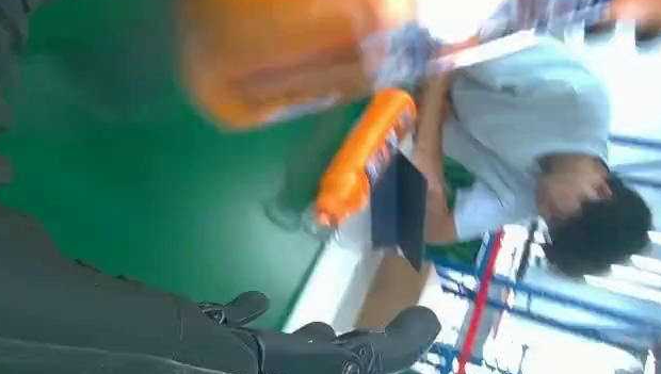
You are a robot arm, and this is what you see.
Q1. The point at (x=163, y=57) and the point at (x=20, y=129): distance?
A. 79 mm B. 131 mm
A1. B.

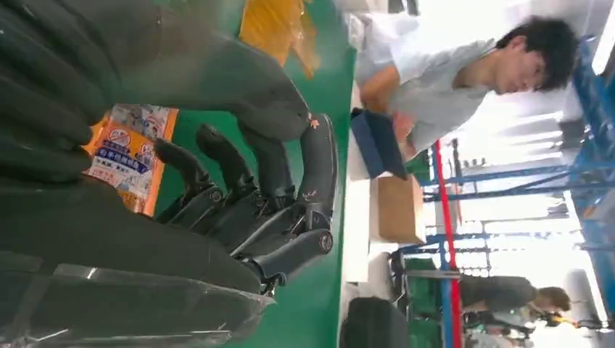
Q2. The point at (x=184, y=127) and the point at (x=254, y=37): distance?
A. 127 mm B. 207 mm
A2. B.

